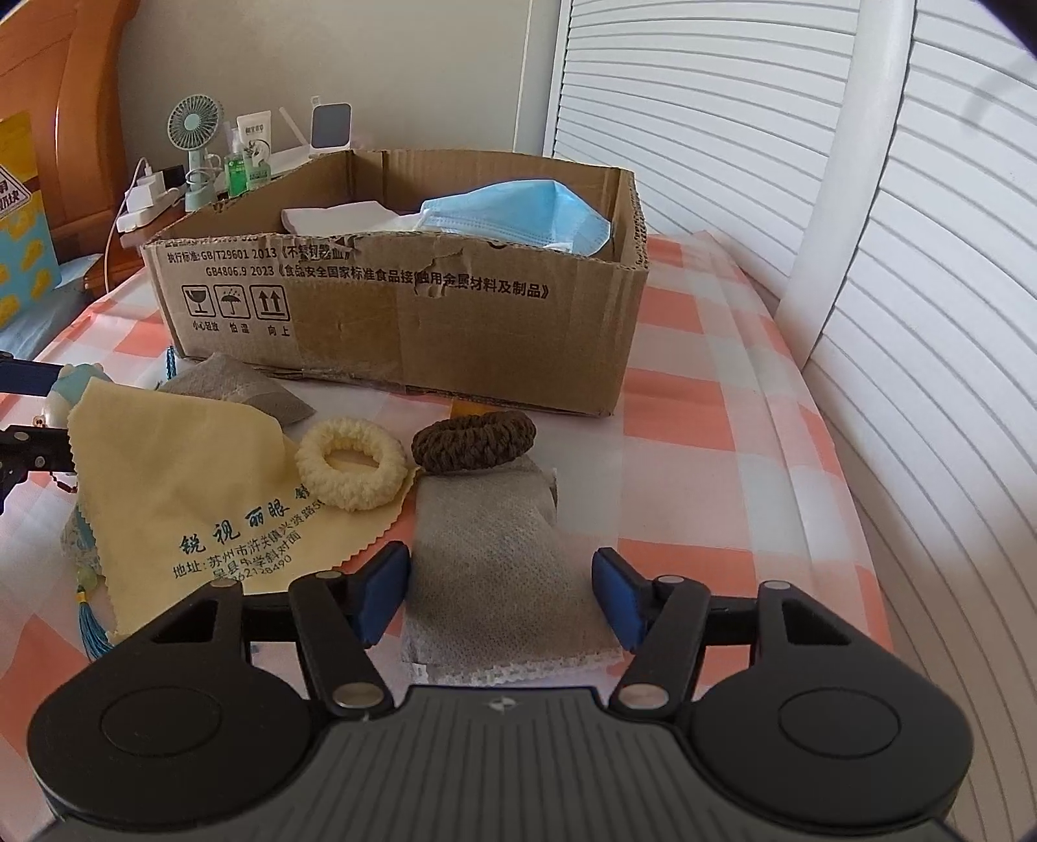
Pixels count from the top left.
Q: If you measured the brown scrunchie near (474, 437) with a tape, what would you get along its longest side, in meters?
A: close to 0.047 meters
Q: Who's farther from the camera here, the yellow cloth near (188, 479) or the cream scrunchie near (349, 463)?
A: The cream scrunchie is farther.
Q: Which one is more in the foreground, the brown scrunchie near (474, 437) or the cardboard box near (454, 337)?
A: It looks like the brown scrunchie is nearer.
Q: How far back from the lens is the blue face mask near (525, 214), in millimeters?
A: Depth: 300 millimeters.
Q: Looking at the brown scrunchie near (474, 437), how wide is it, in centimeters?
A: Roughly 2.1 centimeters.
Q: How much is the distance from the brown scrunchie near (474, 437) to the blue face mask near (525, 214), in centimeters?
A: Just about 20.1 centimeters.
